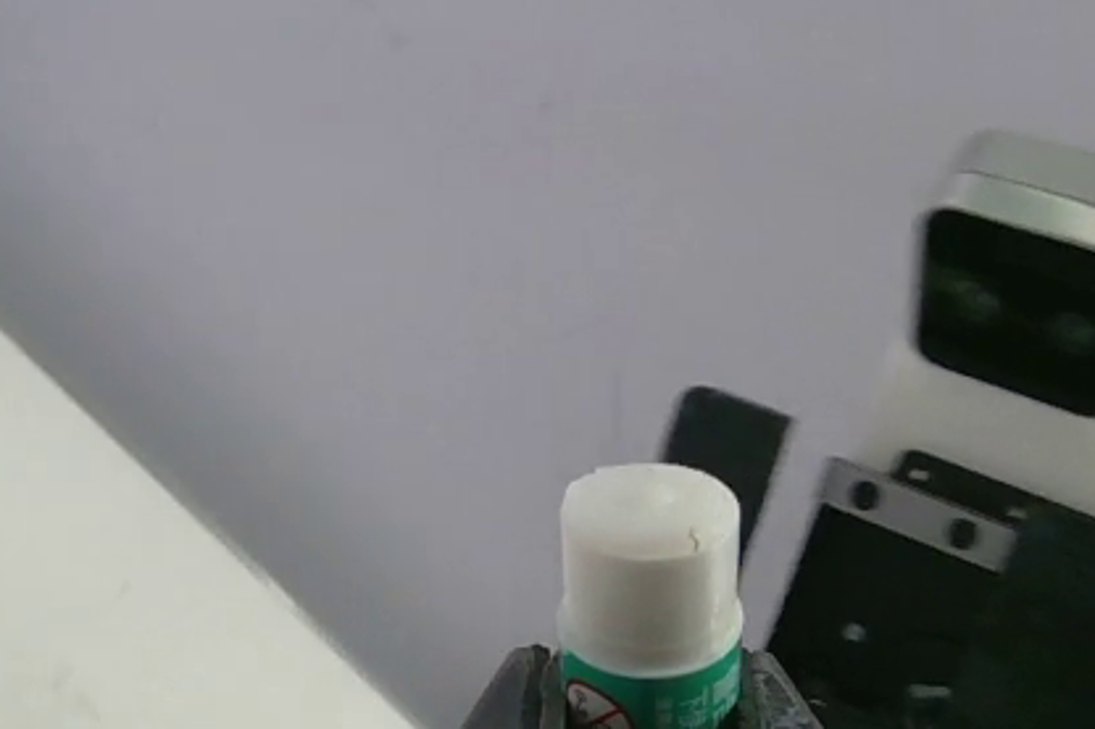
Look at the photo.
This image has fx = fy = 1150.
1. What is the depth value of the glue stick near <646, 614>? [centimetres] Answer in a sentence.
The estimated depth of the glue stick near <646, 614> from the camera is 11.2 cm.
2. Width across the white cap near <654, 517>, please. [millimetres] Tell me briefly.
The white cap near <654, 517> is approximately 17 mm in width.
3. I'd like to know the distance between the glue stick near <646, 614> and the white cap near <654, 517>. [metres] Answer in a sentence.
Measured in 3D, the distance from the glue stick near <646, 614> to the white cap near <654, 517> is 0.010 m.
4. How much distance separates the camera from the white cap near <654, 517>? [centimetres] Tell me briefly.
The depth of the white cap near <654, 517> is 11.2 cm.
